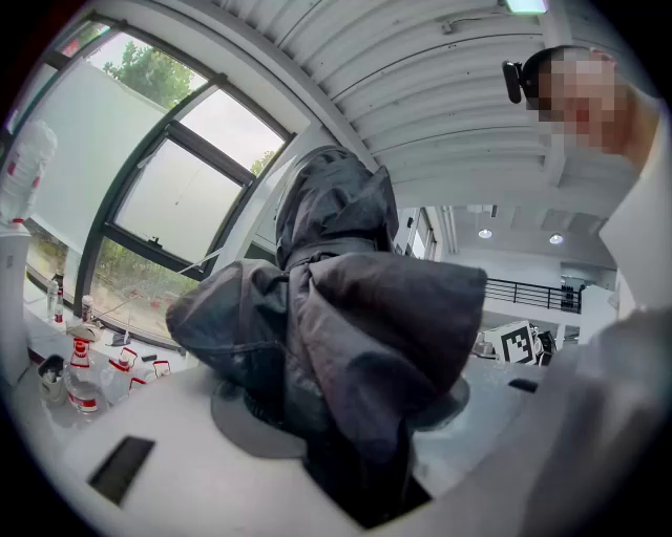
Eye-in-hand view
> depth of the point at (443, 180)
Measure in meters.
1.445
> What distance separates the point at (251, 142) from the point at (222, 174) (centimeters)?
40.9
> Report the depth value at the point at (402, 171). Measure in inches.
64.9
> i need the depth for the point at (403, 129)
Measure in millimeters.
1165
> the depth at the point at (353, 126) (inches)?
51.6
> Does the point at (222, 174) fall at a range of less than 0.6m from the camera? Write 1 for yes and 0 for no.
0
